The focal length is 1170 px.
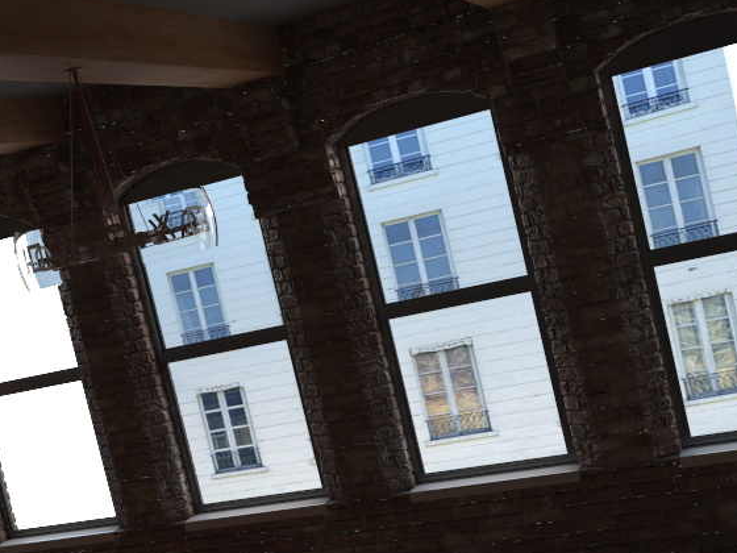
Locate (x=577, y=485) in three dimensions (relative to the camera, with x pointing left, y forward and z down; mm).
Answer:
(-1105, 6339, 1115)

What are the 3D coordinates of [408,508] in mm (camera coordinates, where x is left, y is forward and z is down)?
(-225, 6640, 1319)

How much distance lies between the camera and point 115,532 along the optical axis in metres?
7.25

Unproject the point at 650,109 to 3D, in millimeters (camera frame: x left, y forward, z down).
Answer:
(-1433, 6170, -849)

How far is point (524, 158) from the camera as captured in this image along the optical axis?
6215 millimetres

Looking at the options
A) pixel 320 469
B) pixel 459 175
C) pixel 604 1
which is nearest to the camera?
pixel 604 1

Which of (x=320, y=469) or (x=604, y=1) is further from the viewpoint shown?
(x=320, y=469)

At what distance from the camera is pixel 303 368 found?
6777mm

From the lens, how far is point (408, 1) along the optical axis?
6219 millimetres

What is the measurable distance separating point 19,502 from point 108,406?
1.14 meters

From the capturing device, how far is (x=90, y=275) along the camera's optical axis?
421 cm

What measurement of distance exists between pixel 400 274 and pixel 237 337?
109cm

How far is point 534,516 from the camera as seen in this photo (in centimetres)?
643

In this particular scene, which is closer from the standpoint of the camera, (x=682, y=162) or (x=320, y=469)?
(x=682, y=162)

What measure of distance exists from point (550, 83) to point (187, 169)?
2.22 m

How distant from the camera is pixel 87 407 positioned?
7382 mm

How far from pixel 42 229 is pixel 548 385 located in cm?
323

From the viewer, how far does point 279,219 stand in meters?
6.63

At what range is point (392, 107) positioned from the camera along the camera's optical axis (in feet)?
21.4

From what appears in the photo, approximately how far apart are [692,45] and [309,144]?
202 centimetres

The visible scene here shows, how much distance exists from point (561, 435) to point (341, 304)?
1.40 metres

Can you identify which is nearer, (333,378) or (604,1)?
(604,1)

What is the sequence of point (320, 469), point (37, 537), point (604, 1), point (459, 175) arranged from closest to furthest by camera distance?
point (604, 1)
point (459, 175)
point (320, 469)
point (37, 537)
